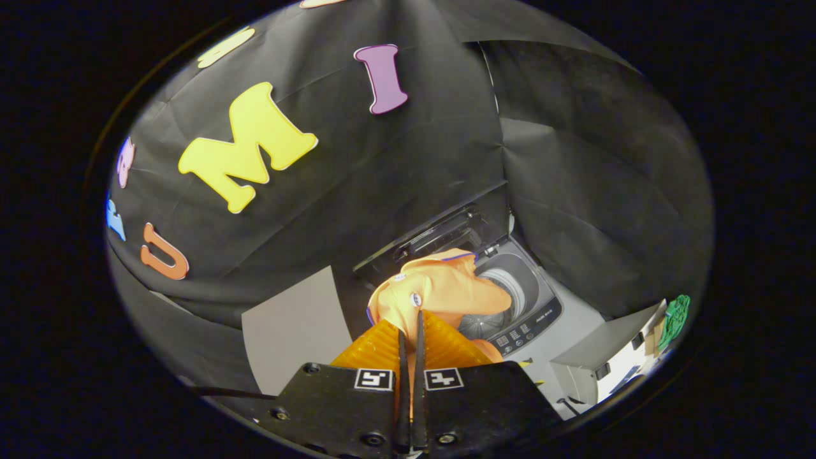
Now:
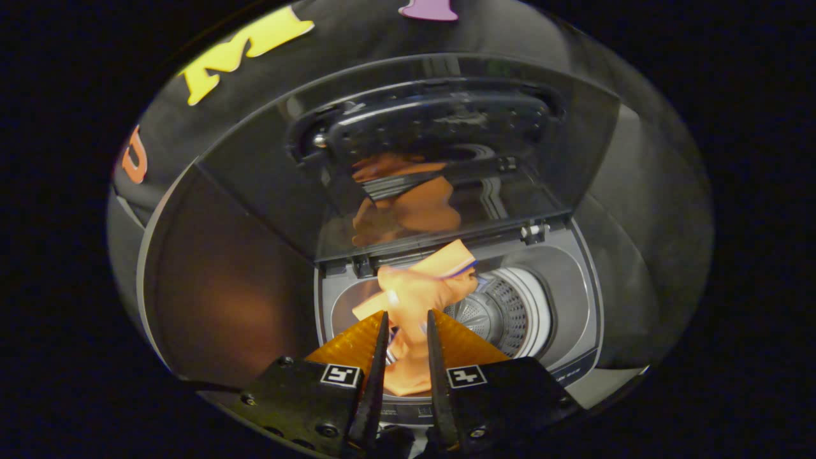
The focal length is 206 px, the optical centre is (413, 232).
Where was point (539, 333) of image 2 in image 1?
[518, 296]
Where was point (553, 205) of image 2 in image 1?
[499, 233]
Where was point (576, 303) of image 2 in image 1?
[528, 276]
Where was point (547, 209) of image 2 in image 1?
[496, 236]
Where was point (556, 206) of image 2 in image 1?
[500, 233]
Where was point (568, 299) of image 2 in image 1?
[523, 275]
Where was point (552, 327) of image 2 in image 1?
[523, 291]
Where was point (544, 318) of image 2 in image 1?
[517, 288]
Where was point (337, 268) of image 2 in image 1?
hidden
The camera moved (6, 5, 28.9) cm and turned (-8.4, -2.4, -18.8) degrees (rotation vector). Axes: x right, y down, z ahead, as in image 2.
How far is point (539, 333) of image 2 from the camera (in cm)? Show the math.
Same point in image 1: (518, 296)
Lens distortion: too large to triangulate
Estimated depth ≈ 21.8 cm
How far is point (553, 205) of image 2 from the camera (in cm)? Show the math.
Same point in image 1: (499, 233)
Lens distortion: too large to triangulate
Estimated depth ≈ 21.9 cm
